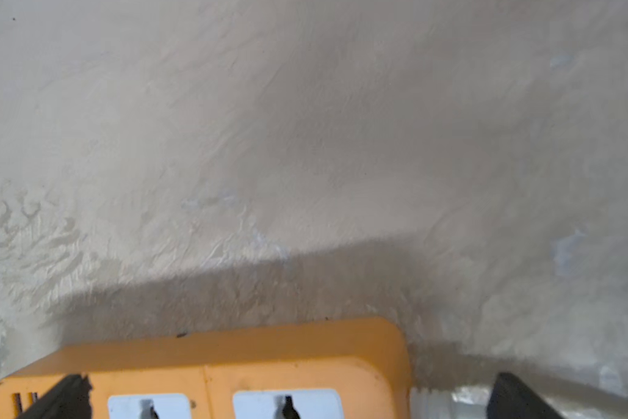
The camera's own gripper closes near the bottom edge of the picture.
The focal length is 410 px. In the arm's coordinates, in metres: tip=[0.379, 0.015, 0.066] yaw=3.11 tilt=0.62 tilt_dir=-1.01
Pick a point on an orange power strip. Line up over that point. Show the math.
Orange power strip: pixel (249, 358)
Going straight down, the gripper lands at: (319, 369)
Offset right in the image ≈ -0.023 m
Offset up in the image ≈ -0.003 m
Image right, in the arm's axes = (cos(yaw), sin(yaw)) = (cos(3.11), sin(3.11)) = (-1.000, 0.032)
Image up, in the arm's axes = (-sin(yaw), cos(yaw)) = (-0.032, -1.000)
Move = offset right * image right + offset up * image up = -0.023 * (-1.000, 0.032) + (-0.003) * (-0.032, -1.000) = (0.023, 0.002) m
Goal = tip + move = (0.379, 0.015) + (0.023, 0.002) = (0.402, 0.017) m
Distance to move = sqrt(0.023^2 + 0.002^2) = 0.023 m
Lined up already (within 0.02 m)? 0.023 >= 0.02, so no
